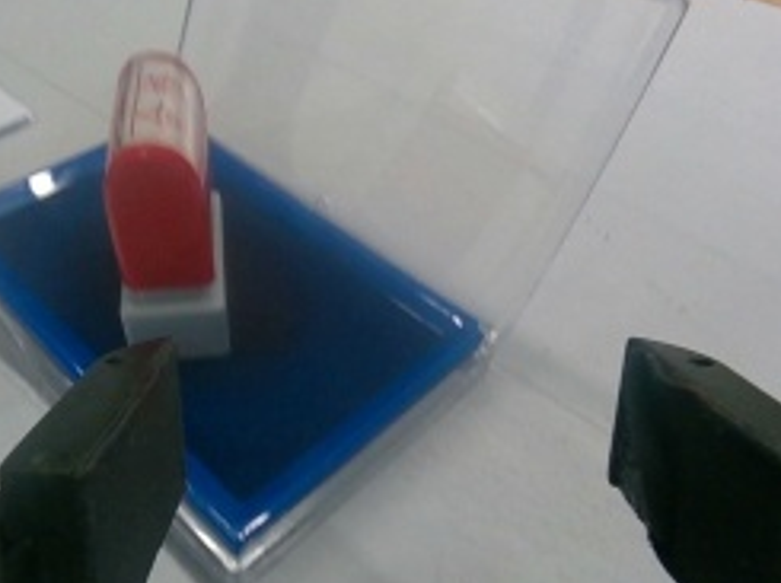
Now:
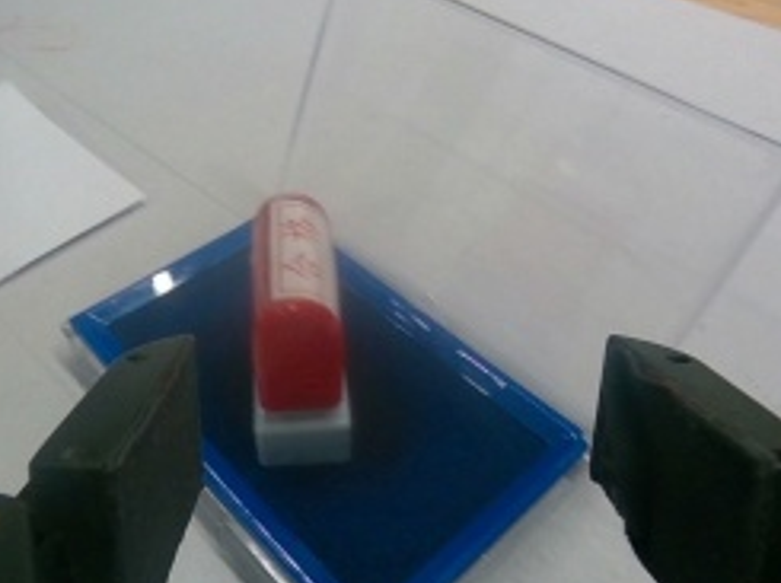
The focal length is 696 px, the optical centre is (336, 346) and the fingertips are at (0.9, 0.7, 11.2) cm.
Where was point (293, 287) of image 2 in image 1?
[146, 134]
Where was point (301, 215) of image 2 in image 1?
[164, 72]
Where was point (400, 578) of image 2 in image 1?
[276, 467]
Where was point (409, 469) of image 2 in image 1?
[292, 359]
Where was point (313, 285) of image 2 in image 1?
[172, 135]
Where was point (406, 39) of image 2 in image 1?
out of view
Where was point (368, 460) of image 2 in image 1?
[248, 350]
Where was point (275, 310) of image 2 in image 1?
[125, 158]
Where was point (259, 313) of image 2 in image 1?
[114, 171]
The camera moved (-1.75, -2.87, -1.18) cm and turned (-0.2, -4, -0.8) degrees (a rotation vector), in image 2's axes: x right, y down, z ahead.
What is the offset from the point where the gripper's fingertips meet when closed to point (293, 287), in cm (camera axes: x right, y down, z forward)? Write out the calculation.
In image 1: (146, 134)
Lens distortion: small
Without the rotation = (146, 134) rotated by (0.2, 4, 0.8) degrees = (200, 133)
Parallax in y = 133 − 287 = -154 px
Pixels from centre = 133 − 346 = -213 px
Depth = (focal length × move down − pixels from centre × move ahead) ÷ parallax = (696 × (-2.87) − (-213) × (-1.18)) ÷ (-154) = (-1997.52 − 251.34) ÷ (-154) = -2248.86 ÷ (-154) = 14.6 cm
Right of the camera = (x − centre x) × depth ÷ focal length = (293 − 336) × 14.6 ÷ 696 = -0.9 cm
Down from the camera = (y − centre y) × depth ÷ focal length = (287 − 346) × 14.6 ÷ 696 = -1.2 cm
Offset = (right, down, depth) − fingertips = (-0.9, -1.2, 14.6) − (0.9, 0.7, 11.2) = (-1.8, -1.9, 3.4) cm
Is that point where the fingertips would close? no
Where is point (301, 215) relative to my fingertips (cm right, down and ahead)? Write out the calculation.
In image 1: (164, 72)
Lens distortion: small
Without the rotation = (164, 72) rotated by (0.2, 4, 0.8) degrees = (218, 71)
Parallax in y = 71 − 215 = -144 px
Pixels from centre = 71 − 346 = -275 px
Depth = (focal length × move down − pixels from centre × move ahead) ÷ parallax = (696 × (-2.87) − (-275) × (-1.18)) ÷ (-144) = (-1997.52 − 324.5) ÷ (-144) = -2322.02 ÷ (-144) = 16.1 cm
Right of the camera = (x − centre x) × depth ÷ focal length = (301 − 336) × 16.1 ÷ 696 = -0.8 cm
Down from the camera = (y − centre y) × depth ÷ focal length = (215 − 346) × 16.1 ÷ 696 = -3.0 cm
Offset = (right, down, depth) − fingertips = (-0.8, -3.0, 16.1) − (0.9, 0.7, 11.2) = (-1.7, -3.7, 4.9) cm
Is that point where the fingertips would close? no
